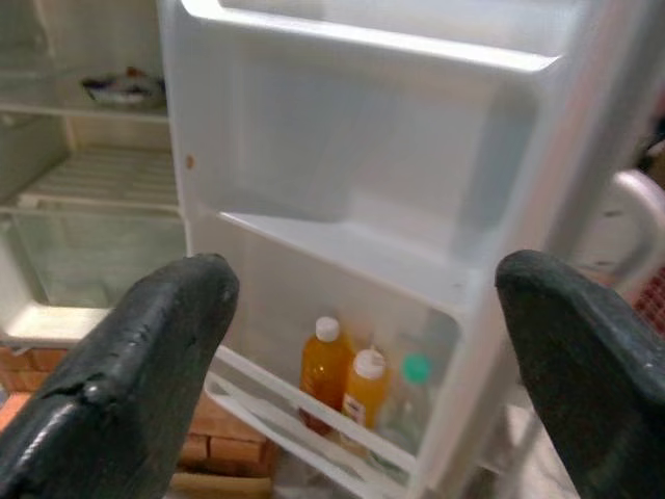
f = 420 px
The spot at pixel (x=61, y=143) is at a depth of 906 mm.
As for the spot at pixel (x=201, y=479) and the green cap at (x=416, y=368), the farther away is the spot at pixel (x=201, y=479).
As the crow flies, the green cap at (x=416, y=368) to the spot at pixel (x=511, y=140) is 276 mm.
